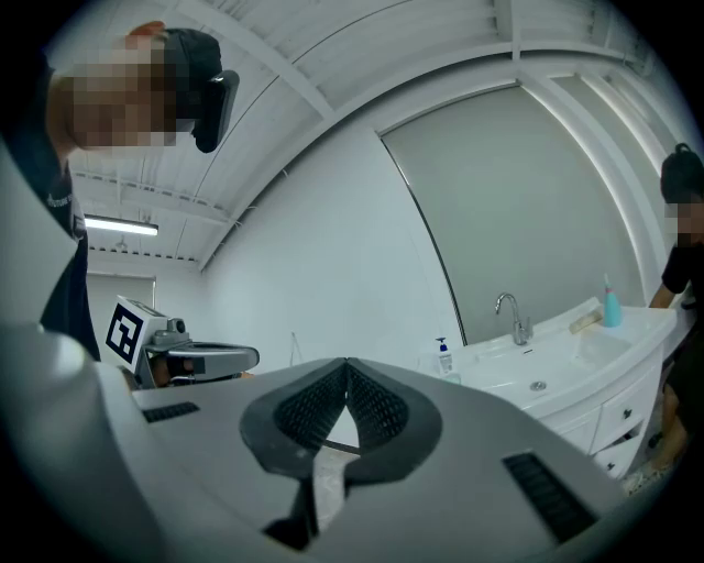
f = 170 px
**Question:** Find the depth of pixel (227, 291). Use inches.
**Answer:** ~87.4 inches

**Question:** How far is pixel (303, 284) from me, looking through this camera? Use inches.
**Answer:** ~51.8 inches

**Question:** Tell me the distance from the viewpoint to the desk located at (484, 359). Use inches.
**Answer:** ~22.8 inches

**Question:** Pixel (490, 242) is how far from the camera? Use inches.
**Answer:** ~32.6 inches

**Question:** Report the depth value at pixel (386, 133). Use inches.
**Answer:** ~46.9 inches

